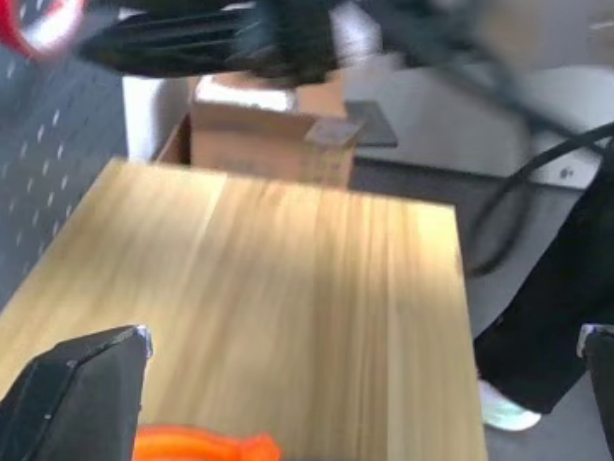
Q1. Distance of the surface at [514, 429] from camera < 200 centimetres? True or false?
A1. True.

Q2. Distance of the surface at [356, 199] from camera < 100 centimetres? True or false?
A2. True.

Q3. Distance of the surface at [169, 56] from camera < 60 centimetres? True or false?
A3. True.

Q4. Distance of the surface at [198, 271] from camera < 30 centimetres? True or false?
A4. False.

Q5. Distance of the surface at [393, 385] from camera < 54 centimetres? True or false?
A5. True.

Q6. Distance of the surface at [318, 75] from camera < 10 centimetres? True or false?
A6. False.

